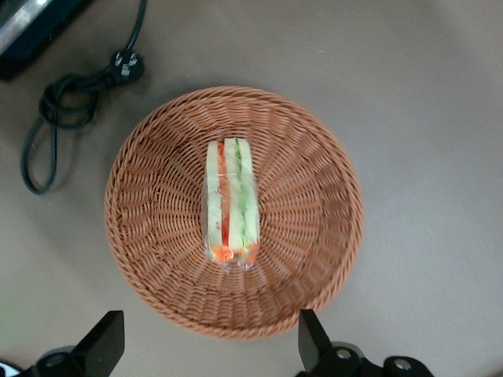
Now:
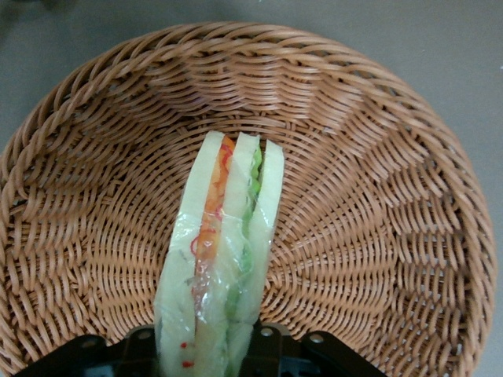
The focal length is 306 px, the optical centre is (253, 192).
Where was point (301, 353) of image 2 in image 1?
on the gripper
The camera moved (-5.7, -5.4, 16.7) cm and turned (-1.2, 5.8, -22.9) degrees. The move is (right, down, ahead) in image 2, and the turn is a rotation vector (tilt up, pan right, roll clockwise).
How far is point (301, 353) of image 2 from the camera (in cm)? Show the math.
In image 1: it moves with the camera, so can't triangulate
Depth by eye ≈ 11.2 cm
